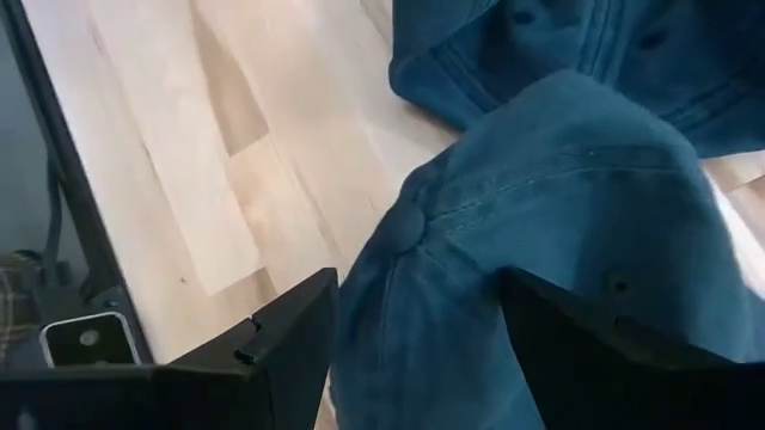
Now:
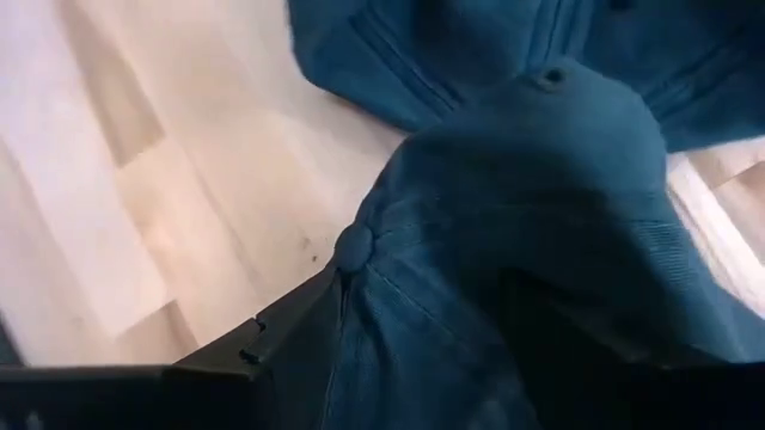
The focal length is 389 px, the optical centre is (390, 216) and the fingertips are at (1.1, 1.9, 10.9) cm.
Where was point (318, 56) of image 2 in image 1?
[404, 76]
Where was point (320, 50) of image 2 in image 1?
[405, 72]
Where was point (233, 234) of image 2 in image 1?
[319, 214]
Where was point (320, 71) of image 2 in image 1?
[404, 86]
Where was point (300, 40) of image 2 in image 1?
[394, 63]
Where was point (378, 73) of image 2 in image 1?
[449, 90]
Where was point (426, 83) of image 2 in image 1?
[489, 99]
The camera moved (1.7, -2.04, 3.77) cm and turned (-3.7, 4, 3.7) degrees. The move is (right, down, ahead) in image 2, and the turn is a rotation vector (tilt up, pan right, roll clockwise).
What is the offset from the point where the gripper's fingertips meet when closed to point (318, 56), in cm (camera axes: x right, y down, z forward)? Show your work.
Match in image 1: (404, 76)
Lens distortion: small
Without the rotation = (404, 76) rotated by (3.7, -4, -3.7) degrees = (367, 47)
Disparity in x = 367 - 318 = 49 px
Pixels from centre = 367 - 390 = -23 px
Depth = (focal length * move right - pixels from centre * move ahead) / disparity = (389 * 1.7 - (-23) * 3.77) / 49 = (661.3 - (-86.71)) / 49 = 748.01 / 49 = 15.3 cm
Right of the camera = (x - centre x) * depth / focal length = (318 - 390) * 15.3 / 389 = -2.8 cm
Down from the camera = (y - centre y) * depth / focal length = (56 - 216) * 15.3 / 389 = -6.3 cm
From the fingertips = (right, down, depth) - fingertips = (-2.8, -6.3, 15.3) - (1.1, 1.9, 10.9) = (-3.9, -8.2, 4.4) cm
If I closed now, would that point be between the fingertips? no
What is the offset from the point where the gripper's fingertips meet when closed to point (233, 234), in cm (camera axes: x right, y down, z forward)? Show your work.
Match in image 1: (319, 214)
Lens distortion: small
Without the rotation = (319, 214) rotated by (3.7, -4, -3.7) degrees = (290, 194)
Disparity in x = 290 - 233 = 57 px
Pixels from centre = 290 - 390 = -100 px
Depth = (focal length * move right - pixels from centre * move ahead) / disparity = (389 * 1.7 - (-100) * 3.77) / 57 = (661.3 - (-377)) / 57 = 1038.3 / 57 = 18.2 cm
Right of the camera = (x - centre x) * depth / focal length = (233 - 390) * 18.2 / 389 = -7.3 cm
Down from the camera = (y - centre y) * depth / focal length = (234 - 216) * 18.2 / 389 = 0.8 cm
From the fingertips = (right, down, depth) - fingertips = (-7.3, 0.8, 18.2) - (1.1, 1.9, 10.9) = (-8.4, -1.1, 7.3) cm
If I closed now, would that point be between the fingertips? no
